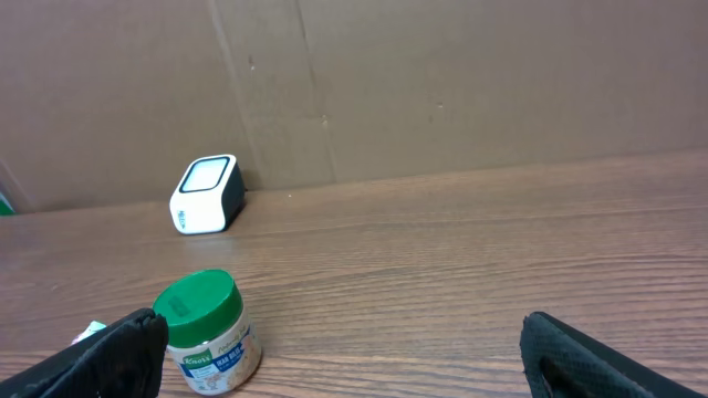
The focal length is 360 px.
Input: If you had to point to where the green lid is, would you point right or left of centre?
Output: Left
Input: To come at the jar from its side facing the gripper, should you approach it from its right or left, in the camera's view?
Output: Right
